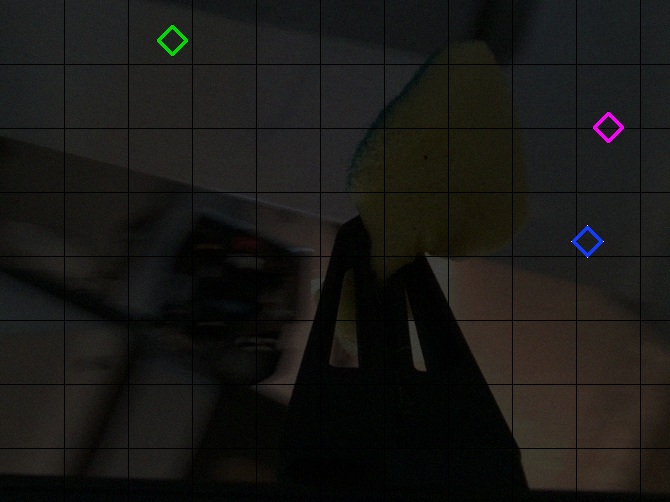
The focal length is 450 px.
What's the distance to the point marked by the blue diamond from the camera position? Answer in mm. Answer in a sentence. Its depth is about 255 mm.
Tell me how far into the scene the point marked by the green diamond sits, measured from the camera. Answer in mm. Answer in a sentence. The camera is 265 mm from the point marked by the green diamond.
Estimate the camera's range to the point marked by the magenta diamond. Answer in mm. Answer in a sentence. That's 243 mm.
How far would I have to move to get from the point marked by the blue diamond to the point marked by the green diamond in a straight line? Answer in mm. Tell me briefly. Somewhere around 269 mm.
